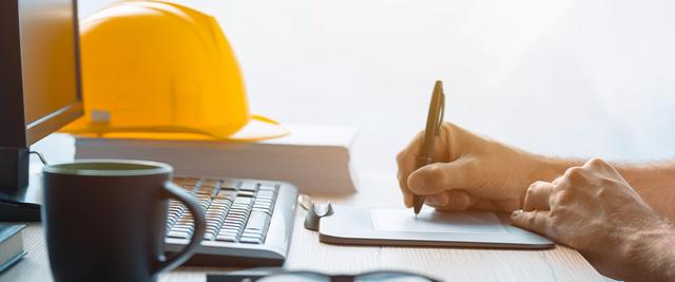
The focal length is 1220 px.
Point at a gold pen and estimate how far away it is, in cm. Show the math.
Pixel: (430, 136)
Edges: (415, 217), (441, 81)
Size in the image = sqrt((441 - 415)**2 + (217 - 81)**2) = 138 px
Actual size ~ 13.6 cm
Distance from the camera = focal length * actual size / size in the image = 1220 * 13.6 / 138 = 120.2 cm
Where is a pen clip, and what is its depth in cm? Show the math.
Pixel: (441, 114)
Edges: (437, 135), (444, 93)
Size in the image = sqrt((444 - 437)**2 + (135 - 93)**2) = 43 px
Actual size ~ 4.3 cm
Distance from the camera = focal length * actual size / size in the image = 1220 * 4.3 / 43 = 122.0 cm
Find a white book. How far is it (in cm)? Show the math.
Pixel: (246, 160)
Edges: (75, 149), (349, 162)
Size in the image = sqrt((349 - 75)**2 + (162 - 149)**2) = 274 px
Actual size ~ 31.3 cm
Distance from the camera = focal length * actual size / size in the image = 1220 * 31.3 / 274 = 139.4 cm
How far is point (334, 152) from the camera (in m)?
1.384
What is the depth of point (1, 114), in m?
1.018
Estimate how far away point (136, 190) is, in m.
0.848
